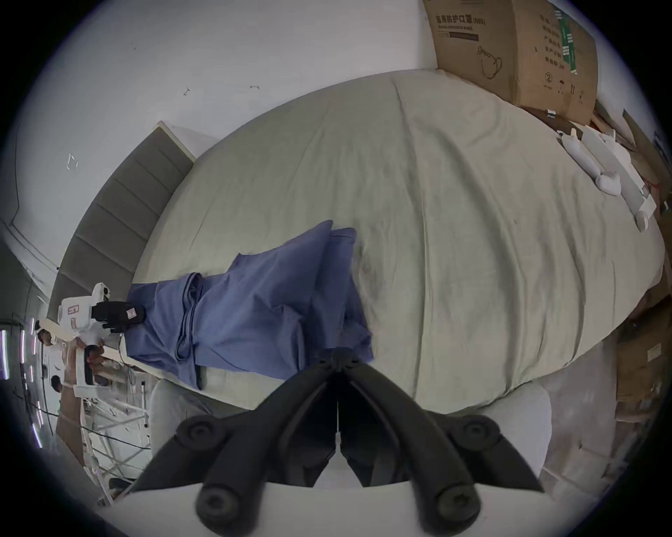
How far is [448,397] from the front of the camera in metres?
0.134

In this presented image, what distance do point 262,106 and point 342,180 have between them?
944 mm

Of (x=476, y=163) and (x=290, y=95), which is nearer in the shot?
(x=476, y=163)

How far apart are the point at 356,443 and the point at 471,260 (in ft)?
0.643

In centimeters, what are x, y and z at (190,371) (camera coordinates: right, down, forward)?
(-23.0, 16.2, 23.3)

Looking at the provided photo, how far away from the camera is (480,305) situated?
15.9cm

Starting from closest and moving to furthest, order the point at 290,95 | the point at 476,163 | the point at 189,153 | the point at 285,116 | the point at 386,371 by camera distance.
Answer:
the point at 386,371 < the point at 476,163 < the point at 285,116 < the point at 290,95 < the point at 189,153

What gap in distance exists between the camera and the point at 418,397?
14.4 centimetres

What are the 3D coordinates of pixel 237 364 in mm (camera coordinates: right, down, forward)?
(-115, 112, 198)

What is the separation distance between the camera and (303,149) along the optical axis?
39.4 centimetres

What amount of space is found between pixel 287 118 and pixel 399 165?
56.1 centimetres

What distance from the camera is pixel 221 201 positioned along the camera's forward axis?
1.386 feet

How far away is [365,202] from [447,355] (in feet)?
0.686

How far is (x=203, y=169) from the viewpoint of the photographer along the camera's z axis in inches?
26.66

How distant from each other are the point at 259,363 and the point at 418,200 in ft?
0.886

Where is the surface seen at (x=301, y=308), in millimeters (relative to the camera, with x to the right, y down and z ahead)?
(-35, 41, 201)

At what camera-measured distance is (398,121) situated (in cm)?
33.8

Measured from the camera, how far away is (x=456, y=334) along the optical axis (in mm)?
157

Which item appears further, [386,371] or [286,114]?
[286,114]

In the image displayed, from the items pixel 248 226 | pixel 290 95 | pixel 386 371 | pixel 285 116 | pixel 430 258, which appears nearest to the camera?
pixel 386 371

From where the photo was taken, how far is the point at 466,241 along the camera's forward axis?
7.48 inches
